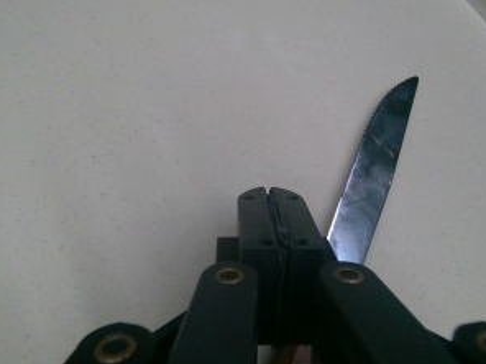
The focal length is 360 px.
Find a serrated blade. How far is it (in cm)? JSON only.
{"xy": [376, 174], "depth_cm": 13.1}
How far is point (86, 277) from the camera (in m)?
0.099
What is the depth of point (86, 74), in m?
0.125
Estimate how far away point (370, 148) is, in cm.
13.6
